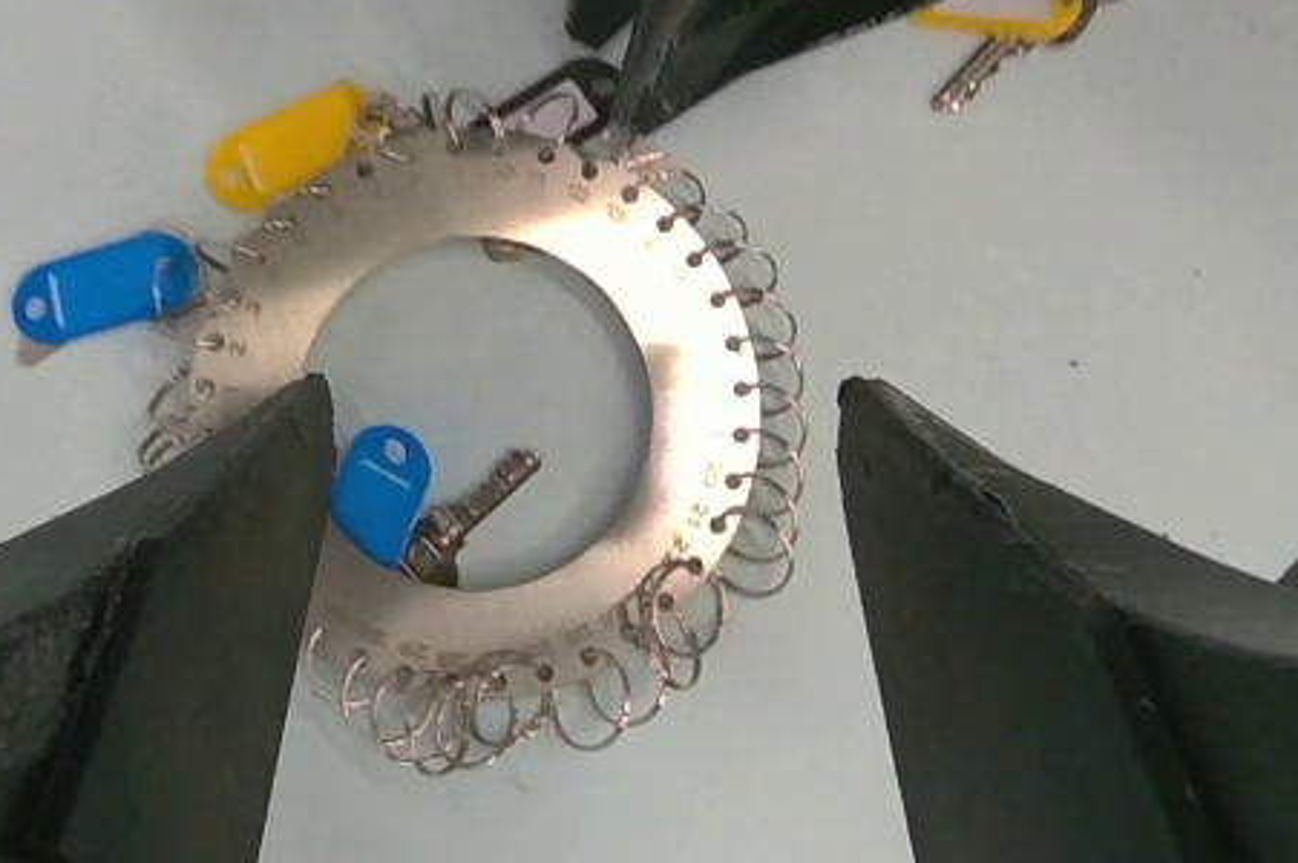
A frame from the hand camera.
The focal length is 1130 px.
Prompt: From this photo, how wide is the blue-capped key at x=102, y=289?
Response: The blue-capped key at x=102, y=289 is roughly 0.02 meters across.

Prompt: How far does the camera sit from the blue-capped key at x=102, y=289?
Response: The camera is separated from the blue-capped key at x=102, y=289 by 0.28 meters.

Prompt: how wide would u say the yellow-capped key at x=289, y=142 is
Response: Measured across, the yellow-capped key at x=289, y=142 comes to 0.02 meters.

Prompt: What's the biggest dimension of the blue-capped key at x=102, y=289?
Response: Physically, the blue-capped key at x=102, y=289 is about 0.05 meters in length.

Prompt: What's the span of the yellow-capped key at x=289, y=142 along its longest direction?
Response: The span of the yellow-capped key at x=289, y=142 along its longest direction is 0.05 meters.

